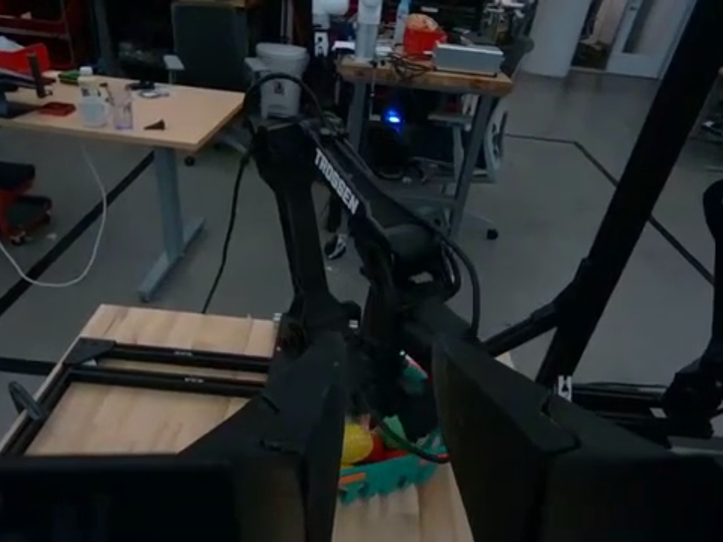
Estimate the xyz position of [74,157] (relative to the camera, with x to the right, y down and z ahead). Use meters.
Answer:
(-2.067, -0.819, 3.427)

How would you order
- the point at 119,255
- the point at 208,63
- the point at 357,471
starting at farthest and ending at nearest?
the point at 208,63 > the point at 119,255 > the point at 357,471

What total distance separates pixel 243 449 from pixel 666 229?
4147mm

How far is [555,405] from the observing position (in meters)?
0.07

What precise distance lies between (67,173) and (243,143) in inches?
52.09

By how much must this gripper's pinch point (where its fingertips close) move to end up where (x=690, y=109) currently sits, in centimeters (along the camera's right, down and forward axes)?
(30.7, -17.5, 36.3)

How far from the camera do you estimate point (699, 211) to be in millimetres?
3913

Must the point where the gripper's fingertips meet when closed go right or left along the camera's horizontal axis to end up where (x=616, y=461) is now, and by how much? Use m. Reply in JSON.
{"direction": "right", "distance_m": 0.020}

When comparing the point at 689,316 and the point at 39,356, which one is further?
the point at 689,316

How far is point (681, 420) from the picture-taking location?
30.60 inches

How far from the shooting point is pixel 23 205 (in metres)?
2.60

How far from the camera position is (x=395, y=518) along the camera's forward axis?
0.62 m

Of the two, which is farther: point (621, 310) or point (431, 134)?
point (431, 134)

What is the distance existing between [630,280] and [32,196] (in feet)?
11.42

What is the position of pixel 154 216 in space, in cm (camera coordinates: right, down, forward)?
(-125.0, -33.1, 289.5)

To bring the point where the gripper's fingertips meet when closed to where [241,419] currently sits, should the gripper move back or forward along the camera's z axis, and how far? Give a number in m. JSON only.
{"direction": "back", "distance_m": 0.044}

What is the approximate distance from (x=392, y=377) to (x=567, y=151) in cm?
485.9

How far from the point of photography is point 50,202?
2.74 m

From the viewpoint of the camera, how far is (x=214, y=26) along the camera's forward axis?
3743mm

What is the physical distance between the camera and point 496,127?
2.68m

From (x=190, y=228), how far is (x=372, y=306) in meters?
2.50

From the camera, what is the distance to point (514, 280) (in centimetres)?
275.4

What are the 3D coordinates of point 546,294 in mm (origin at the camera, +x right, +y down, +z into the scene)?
(999, 127, 2676)

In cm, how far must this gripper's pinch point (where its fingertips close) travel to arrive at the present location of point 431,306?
37.0

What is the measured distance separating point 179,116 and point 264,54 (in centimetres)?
261.7

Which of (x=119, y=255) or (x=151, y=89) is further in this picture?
(x=119, y=255)

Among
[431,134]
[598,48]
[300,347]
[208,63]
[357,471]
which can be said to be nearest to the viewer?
[357,471]
